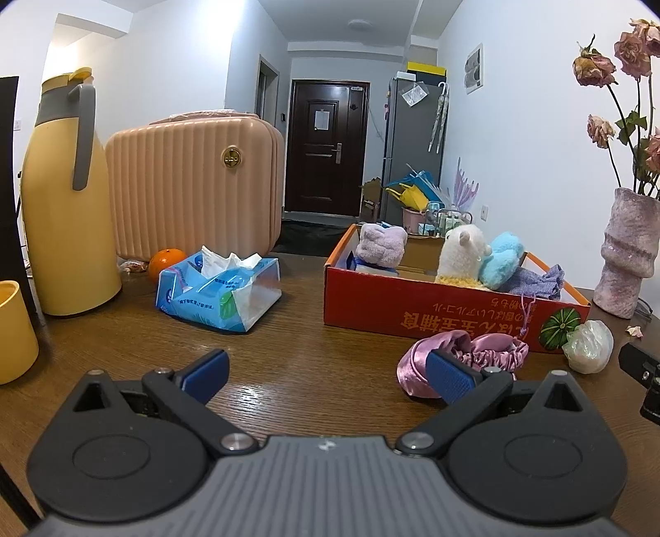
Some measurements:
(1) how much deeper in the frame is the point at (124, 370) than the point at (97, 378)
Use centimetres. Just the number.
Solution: 16
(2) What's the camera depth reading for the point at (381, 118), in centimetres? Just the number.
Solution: 407
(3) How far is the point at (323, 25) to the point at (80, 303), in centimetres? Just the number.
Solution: 417
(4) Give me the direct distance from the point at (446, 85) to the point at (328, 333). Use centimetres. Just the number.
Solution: 302
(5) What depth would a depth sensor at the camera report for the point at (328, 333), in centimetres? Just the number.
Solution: 33
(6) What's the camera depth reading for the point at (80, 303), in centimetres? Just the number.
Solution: 30
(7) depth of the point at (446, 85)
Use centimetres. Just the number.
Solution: 240
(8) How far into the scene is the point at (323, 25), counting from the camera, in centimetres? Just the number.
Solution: 296
